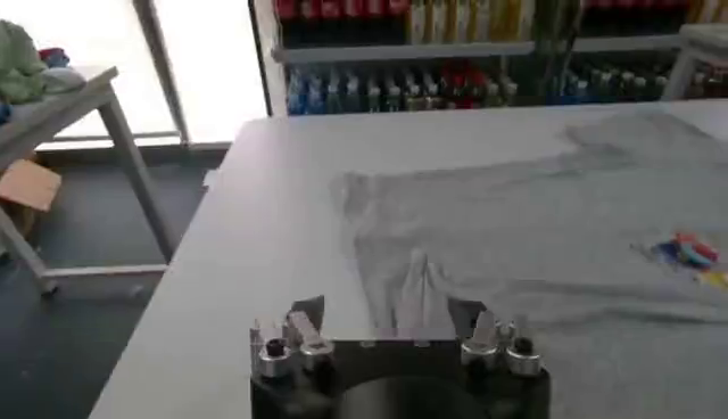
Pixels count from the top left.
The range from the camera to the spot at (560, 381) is 24.7 centimeters.
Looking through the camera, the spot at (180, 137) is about 202.4 centimeters away.
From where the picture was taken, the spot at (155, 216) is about 110.5 centimeters away.
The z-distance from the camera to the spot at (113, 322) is 124.1 centimeters.
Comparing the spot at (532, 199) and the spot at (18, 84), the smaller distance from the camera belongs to the spot at (532, 199).
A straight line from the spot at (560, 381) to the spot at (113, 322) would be 141.0 centimeters long.
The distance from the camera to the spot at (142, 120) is 203.0 centimeters.
